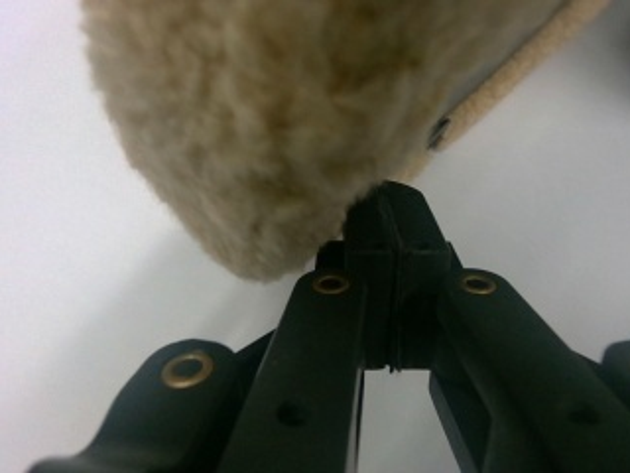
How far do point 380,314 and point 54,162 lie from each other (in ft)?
0.418

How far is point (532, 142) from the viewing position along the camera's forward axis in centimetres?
12.9

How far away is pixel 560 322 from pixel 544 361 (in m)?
0.065

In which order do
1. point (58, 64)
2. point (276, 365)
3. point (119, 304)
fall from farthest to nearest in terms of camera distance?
point (58, 64) > point (119, 304) > point (276, 365)

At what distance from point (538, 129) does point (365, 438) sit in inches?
4.19

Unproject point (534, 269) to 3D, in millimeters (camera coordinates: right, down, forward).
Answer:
(63, 9, 117)

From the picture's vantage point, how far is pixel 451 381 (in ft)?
0.250

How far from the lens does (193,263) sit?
133 mm

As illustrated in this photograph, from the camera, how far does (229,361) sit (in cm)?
6.4

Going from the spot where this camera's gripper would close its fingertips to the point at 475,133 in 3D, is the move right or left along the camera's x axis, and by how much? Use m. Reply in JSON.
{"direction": "right", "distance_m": 0.038}

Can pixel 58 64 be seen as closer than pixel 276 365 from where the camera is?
No

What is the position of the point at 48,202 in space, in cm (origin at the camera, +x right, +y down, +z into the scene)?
(-8.7, -1.1, 14.7)

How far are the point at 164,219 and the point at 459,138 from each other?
0.097 m

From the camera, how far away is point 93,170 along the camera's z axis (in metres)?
0.148

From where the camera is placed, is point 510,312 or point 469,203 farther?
point 469,203

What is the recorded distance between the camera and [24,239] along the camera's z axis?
0.472 feet

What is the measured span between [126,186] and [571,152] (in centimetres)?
14.2

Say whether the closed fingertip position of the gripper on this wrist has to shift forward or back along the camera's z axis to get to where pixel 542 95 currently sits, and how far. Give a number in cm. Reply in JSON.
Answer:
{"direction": "forward", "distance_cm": 2.7}

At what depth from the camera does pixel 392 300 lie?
0.085m

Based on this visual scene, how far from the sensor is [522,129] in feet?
0.430

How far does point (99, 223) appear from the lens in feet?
0.466

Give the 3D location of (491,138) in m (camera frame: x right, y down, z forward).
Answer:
(0.056, -0.031, 0.132)

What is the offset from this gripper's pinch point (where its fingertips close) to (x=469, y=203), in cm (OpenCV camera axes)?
(3.3, -0.5, 1.9)

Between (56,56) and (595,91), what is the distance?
0.628ft

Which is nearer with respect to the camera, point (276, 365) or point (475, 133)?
point (276, 365)

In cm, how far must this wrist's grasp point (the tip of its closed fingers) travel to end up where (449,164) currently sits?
4.1

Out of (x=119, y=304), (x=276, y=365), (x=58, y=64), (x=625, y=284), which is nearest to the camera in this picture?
(x=276, y=365)
